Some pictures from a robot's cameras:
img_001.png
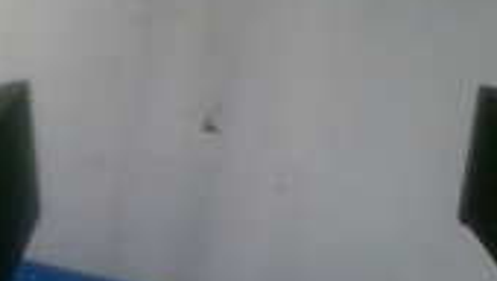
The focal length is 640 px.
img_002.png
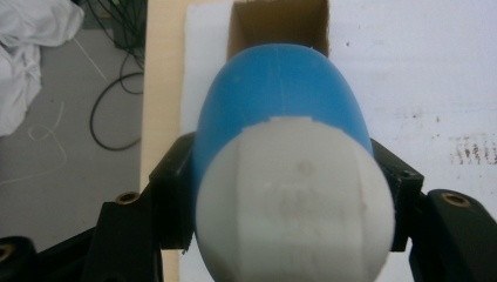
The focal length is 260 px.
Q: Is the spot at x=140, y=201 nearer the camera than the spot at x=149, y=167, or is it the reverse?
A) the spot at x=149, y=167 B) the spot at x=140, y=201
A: B
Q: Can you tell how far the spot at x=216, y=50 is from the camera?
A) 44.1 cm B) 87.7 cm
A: A
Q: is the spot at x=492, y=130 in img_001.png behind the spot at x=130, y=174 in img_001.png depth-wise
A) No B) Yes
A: A
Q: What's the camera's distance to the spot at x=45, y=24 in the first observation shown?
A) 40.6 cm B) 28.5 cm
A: B
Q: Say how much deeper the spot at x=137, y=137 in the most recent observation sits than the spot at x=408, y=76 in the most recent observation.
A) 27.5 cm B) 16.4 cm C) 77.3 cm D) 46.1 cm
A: C
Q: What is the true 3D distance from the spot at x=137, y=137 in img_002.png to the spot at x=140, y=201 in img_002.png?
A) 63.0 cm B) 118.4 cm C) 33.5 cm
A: B
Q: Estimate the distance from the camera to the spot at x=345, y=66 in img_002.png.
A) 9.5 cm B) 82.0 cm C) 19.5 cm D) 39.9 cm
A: D
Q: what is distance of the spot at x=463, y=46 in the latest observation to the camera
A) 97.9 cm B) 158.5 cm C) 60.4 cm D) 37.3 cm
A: D
